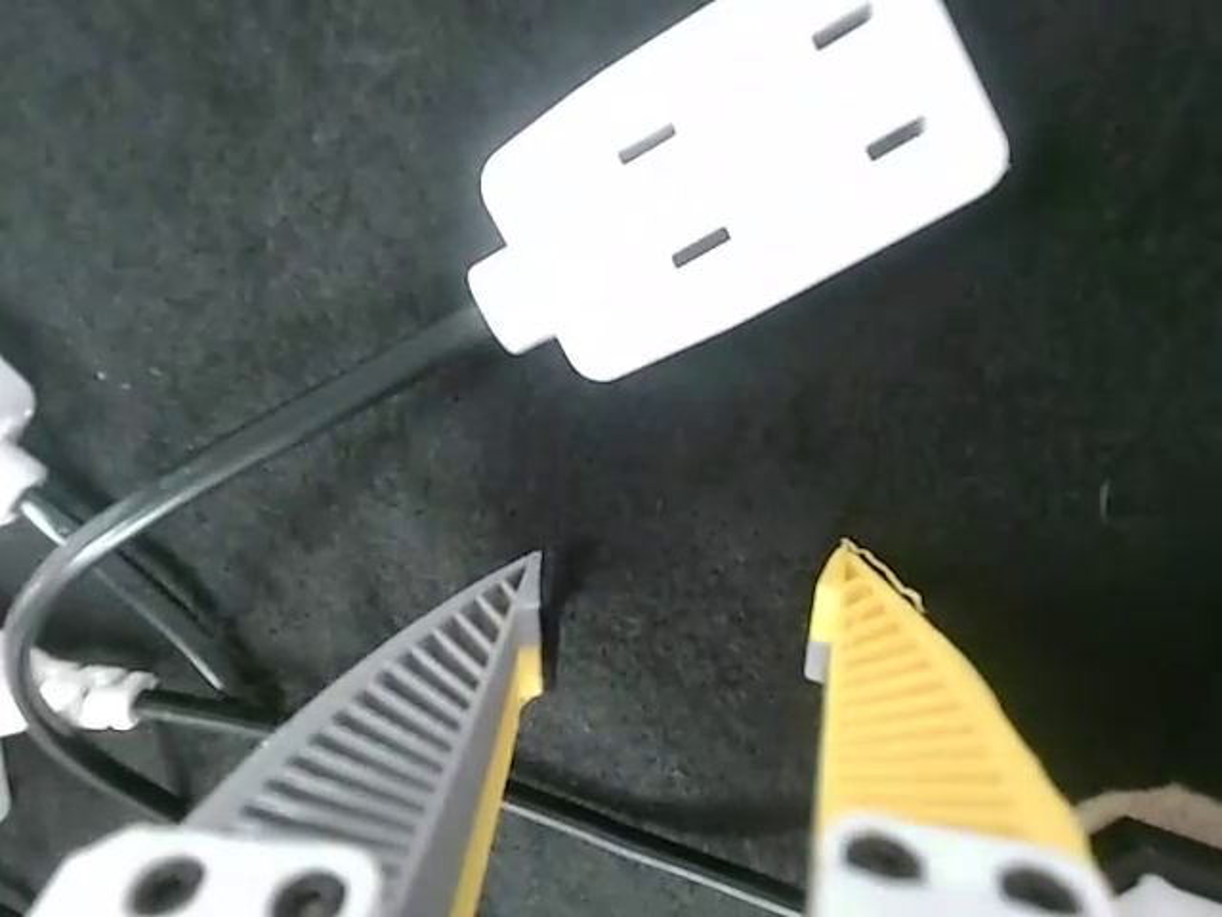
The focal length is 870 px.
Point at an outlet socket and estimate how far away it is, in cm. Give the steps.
Pixel: (736, 182)
Edge pixels: (474, 296), (959, 41)
Apparent size = √((959 - 474)² + (296 - 41)²) = 548 px
Actual size ≈ 5.7 cm
Depth = focal length × actual size / apparent size = 870 × 5.7 / 548 = 9.0 cm
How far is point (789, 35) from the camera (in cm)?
8.9
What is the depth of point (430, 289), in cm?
12.1
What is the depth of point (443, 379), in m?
0.125
